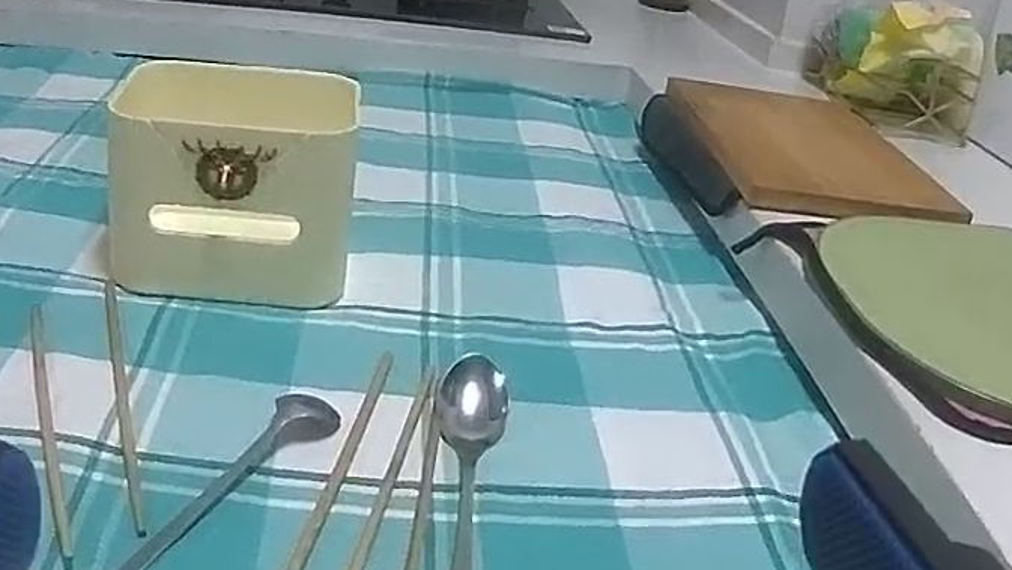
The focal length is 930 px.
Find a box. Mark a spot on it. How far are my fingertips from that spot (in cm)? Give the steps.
Where the fingertips would meet: at (424, 425), depth ≈ 12.9 cm
Box: at (226, 164), depth ≈ 56.1 cm
Ahead = object depth − fingertip depth = 56.1 − 12.9 = 43.2 cm
Right of the fingertips ≈ -11.8 cm
Down from the fingertips ≈ -4.0 cm
Straight-line distance = √(ahead² + right² + down²) = √(43.2² + (-11.8)² + (-4.0)²) = 45.0 cm
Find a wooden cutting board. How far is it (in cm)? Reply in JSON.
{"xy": [794, 151], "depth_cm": 78.9}
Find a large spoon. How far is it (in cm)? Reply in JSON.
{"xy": [469, 408], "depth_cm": 49.4}
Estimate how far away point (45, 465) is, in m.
0.42
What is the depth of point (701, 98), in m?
0.90
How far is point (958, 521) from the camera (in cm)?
37.1
